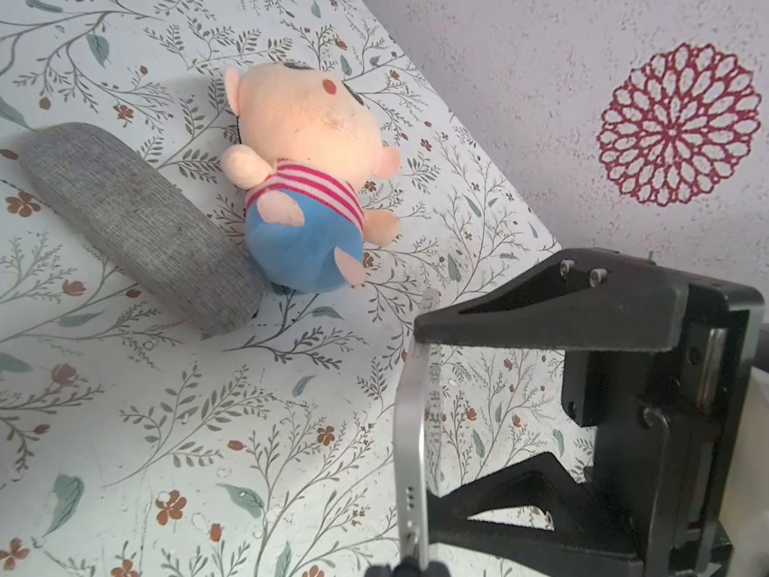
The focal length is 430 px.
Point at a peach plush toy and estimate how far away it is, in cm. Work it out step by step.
Position in the image: (313, 151)
Opposite edges: (308, 290), (312, 69)
Apparent span = √((312 − 308)² + (290 − 69)²) = 221 px
True span ≈ 15.2 cm
Distance = focal length × true span / apparent span = 430 × 15.2 / 221 = 29.6 cm
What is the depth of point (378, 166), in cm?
36.4
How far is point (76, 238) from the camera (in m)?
0.265
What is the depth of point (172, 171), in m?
0.319
